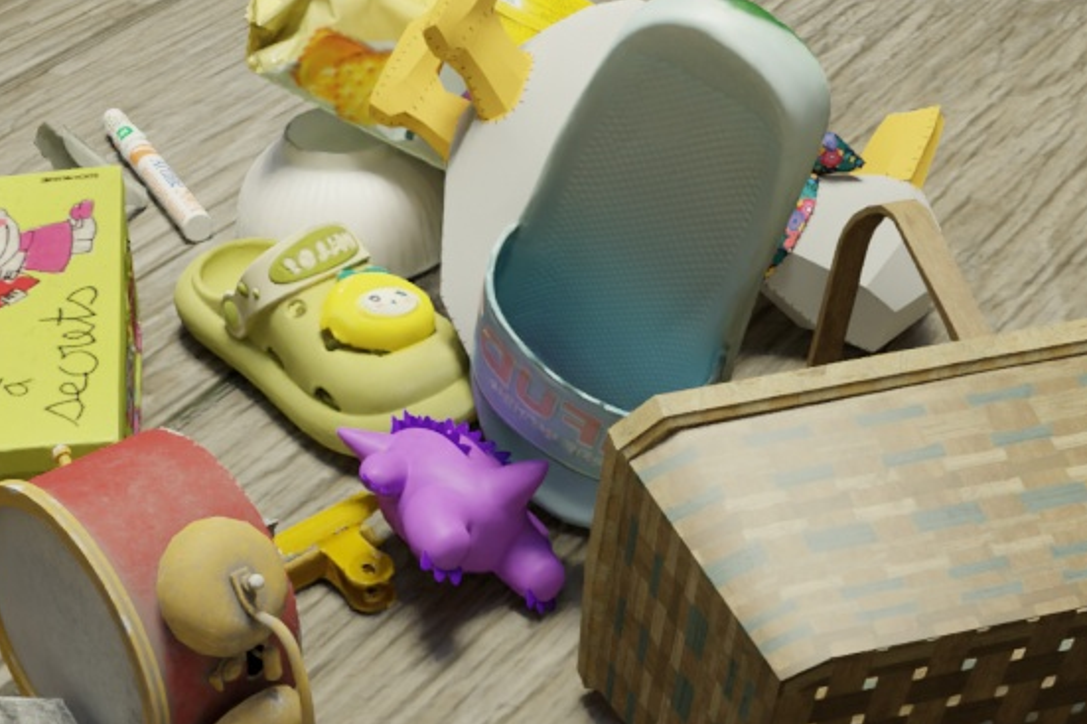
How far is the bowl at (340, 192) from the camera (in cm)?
92.7
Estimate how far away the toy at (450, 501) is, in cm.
71.1
